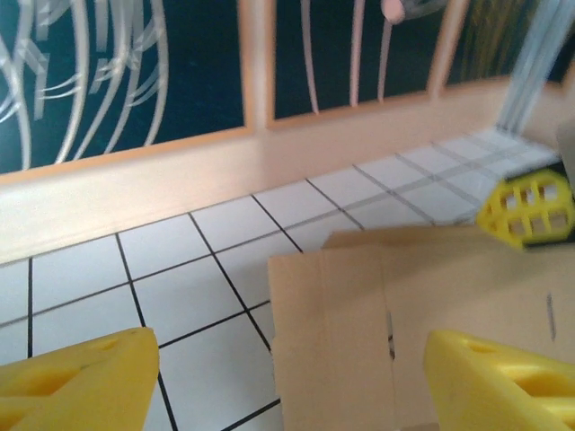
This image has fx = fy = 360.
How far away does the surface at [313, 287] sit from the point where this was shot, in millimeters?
264 millimeters
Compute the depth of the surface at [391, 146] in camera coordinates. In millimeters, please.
657 millimeters
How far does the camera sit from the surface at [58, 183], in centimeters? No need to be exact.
41 centimeters
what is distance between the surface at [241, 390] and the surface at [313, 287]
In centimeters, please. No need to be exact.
12 centimeters
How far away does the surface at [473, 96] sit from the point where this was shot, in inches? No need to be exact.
28 inches
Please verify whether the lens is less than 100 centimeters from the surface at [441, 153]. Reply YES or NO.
YES
